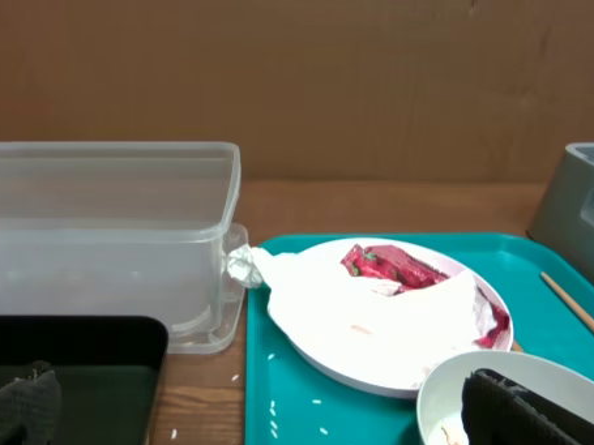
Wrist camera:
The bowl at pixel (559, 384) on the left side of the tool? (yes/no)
no

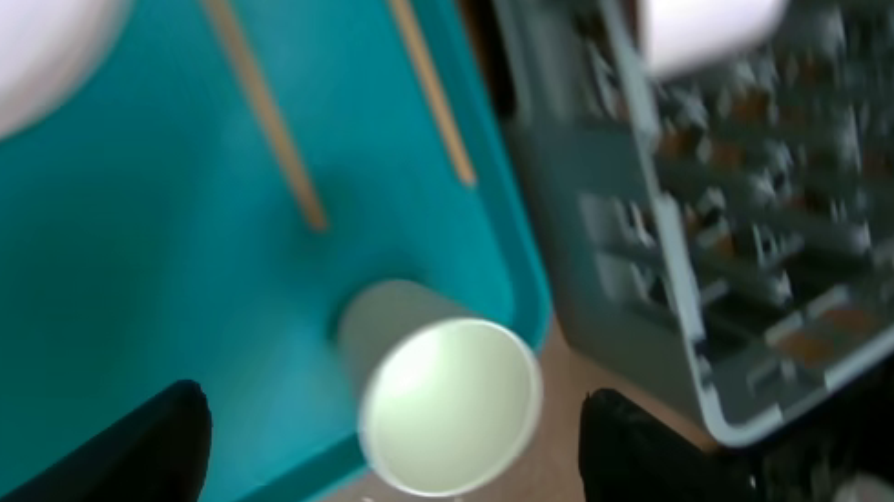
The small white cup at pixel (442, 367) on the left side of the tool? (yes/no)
no

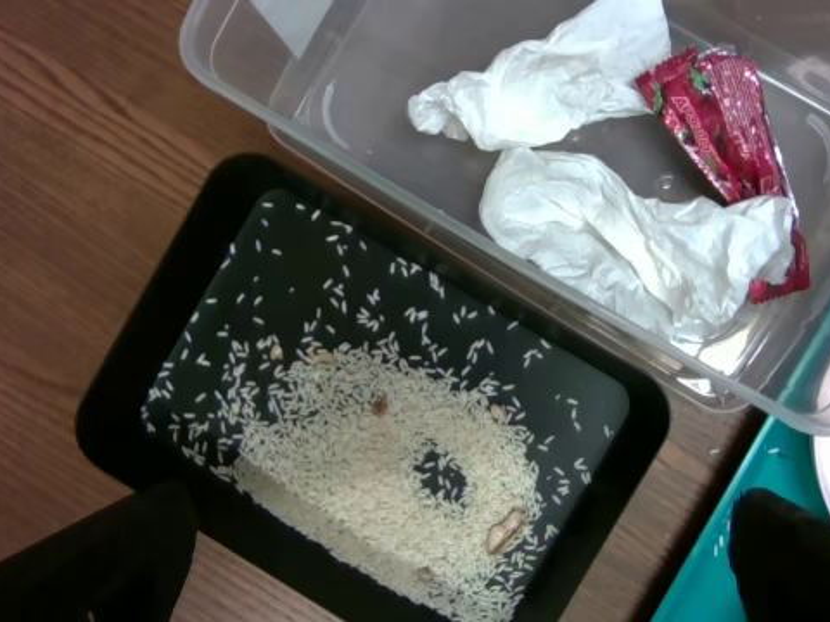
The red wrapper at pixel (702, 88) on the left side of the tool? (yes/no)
no

